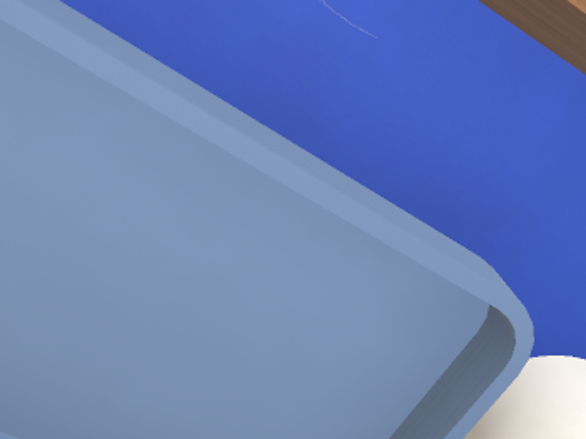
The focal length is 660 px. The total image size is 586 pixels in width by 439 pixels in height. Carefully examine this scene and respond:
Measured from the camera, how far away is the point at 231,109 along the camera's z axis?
20.5 cm

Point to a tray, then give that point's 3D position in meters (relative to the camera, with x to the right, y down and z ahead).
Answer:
(94, 271), at (-0.067, 0.017, 0.224)

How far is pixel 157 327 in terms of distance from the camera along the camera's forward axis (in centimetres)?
23.5

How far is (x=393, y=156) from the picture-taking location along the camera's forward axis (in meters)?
0.221

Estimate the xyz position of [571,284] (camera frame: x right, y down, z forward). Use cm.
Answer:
(10.5, 2.5, 24.6)

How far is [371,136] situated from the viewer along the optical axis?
218mm

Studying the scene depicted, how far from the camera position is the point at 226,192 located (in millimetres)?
218

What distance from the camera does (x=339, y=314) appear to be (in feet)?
0.784

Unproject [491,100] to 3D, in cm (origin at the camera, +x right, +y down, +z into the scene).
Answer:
(6.5, -3.9, 21.7)

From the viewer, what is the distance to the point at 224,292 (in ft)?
0.760

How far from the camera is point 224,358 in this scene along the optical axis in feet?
0.793
